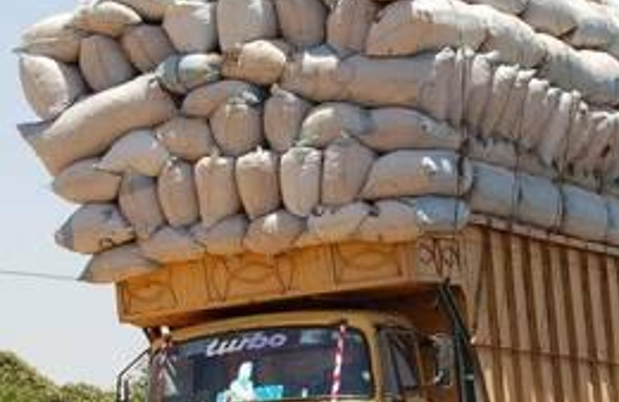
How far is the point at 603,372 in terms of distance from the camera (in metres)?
25.1

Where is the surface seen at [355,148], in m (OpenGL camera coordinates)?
(0.41, 0.46, -21.26)

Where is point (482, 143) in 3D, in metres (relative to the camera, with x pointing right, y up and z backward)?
(1.60, 0.53, -22.38)

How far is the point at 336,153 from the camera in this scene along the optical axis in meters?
21.2

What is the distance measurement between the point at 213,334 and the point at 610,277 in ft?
17.8

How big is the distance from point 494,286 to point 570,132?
2037 millimetres

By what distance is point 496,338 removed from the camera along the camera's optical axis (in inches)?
893

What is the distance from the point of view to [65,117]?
74.4 ft

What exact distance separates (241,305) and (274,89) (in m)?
2.13

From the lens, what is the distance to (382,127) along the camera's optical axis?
2133 cm

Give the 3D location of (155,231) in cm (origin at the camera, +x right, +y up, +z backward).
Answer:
(-142, -29, -2233)

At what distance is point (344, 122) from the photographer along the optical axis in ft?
69.8

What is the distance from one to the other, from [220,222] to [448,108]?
2307mm

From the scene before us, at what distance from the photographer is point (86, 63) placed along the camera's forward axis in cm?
2284

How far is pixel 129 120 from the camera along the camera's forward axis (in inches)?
878

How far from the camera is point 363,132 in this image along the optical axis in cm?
2133

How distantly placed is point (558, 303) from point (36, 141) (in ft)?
17.9

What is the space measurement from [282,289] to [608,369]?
4.83m
